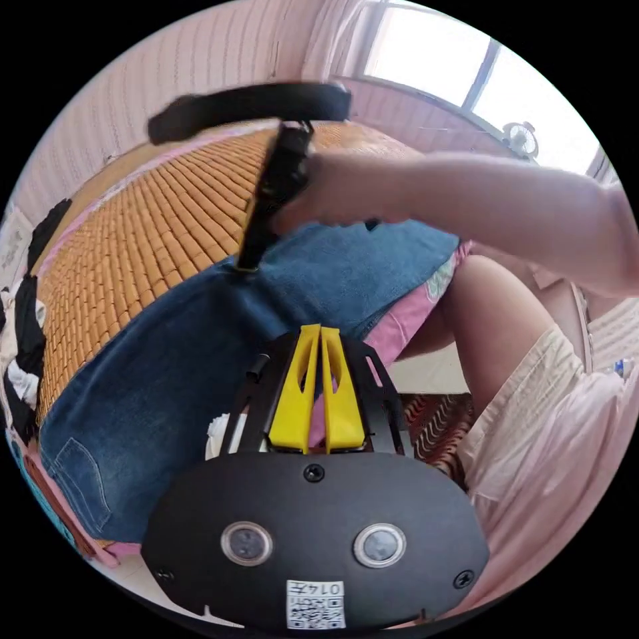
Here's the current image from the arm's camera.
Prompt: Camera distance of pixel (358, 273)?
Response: Approximately 10.1 inches.

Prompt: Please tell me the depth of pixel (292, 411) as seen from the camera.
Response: Approximately 2.7 inches.

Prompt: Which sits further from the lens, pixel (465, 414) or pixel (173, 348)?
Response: Pixel (465, 414).

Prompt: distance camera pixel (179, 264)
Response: Approximately 9.4 inches.

